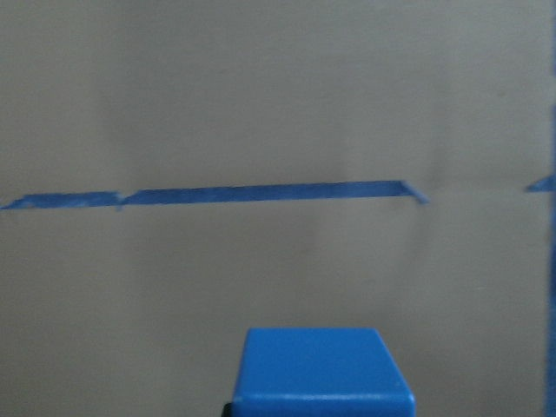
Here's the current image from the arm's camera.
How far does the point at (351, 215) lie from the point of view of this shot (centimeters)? 24.9 centimeters
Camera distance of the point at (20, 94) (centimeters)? 25.7 centimeters
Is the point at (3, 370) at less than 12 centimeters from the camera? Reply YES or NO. NO
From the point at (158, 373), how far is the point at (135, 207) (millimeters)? 116 millimeters
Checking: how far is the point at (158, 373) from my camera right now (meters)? 0.276 meters
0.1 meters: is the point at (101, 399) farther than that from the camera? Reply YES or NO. YES
